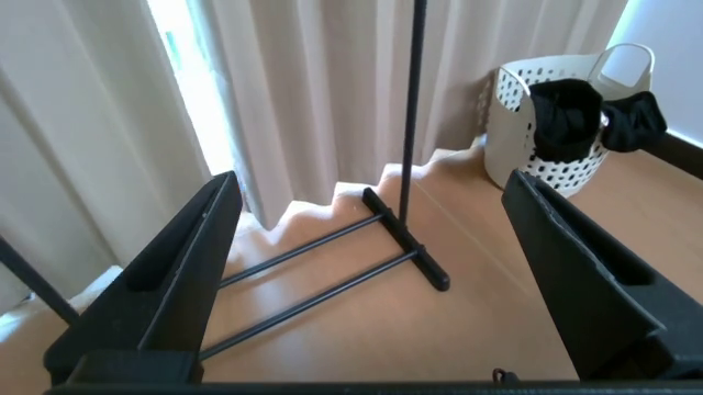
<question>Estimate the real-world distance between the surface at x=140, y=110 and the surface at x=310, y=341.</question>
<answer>About 62.2 centimeters.</answer>
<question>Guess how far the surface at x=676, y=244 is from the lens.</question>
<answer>98.8 centimeters.</answer>
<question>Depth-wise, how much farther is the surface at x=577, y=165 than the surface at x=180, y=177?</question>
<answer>The surface at x=577, y=165 is 15.4 centimeters farther back.</answer>
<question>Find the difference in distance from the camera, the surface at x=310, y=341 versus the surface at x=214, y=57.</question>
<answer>Roughly 13.2 centimeters.</answer>
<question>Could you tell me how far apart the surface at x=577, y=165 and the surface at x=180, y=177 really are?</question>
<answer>104.7 centimeters</answer>
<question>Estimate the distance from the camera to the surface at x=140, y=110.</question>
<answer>I'd say 72.8 centimeters.</answer>
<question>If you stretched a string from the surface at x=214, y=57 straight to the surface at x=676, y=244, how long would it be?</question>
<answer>Roughly 126.9 centimeters.</answer>
